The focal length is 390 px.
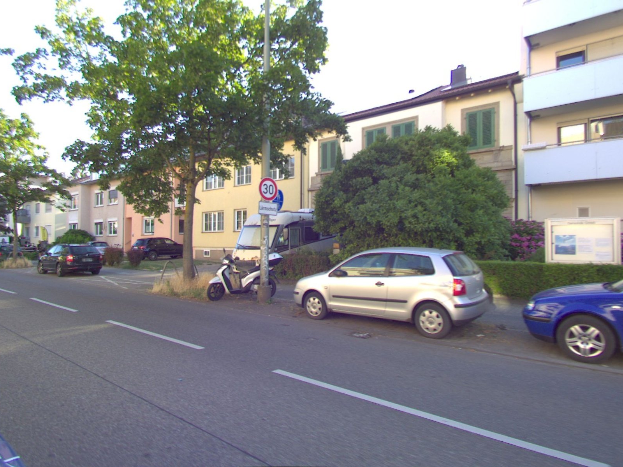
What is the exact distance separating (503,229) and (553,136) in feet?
21.7

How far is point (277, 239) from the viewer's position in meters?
15.2

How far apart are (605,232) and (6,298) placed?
1489cm

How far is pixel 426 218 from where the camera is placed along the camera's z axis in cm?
1021

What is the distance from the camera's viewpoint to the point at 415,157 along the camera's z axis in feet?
38.9

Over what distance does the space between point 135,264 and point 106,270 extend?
1819 mm

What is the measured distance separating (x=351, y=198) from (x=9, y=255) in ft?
75.7

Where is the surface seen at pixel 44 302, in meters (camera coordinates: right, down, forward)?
(-6.76, 1.69, 9.45)

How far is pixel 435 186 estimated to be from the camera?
10.6m

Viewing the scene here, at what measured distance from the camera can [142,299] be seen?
35.9 ft

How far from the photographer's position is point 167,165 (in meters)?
12.5

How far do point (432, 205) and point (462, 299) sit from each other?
434 centimetres

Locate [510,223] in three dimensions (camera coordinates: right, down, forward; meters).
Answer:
(6.05, -0.30, 12.24)

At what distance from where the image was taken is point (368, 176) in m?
12.5

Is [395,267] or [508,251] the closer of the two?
[395,267]

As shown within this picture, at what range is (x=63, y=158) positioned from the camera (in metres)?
11.3

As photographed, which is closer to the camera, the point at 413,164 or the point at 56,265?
the point at 413,164

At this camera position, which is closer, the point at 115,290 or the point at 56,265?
the point at 115,290

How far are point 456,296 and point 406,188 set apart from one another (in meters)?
5.10

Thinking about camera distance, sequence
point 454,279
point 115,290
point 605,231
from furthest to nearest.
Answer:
point 115,290 → point 605,231 → point 454,279

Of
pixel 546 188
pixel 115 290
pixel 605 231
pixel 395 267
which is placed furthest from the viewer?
pixel 546 188

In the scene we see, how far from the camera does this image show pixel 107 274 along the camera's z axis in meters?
18.8

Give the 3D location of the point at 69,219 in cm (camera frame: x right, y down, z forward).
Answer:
(-2740, -154, 4238)
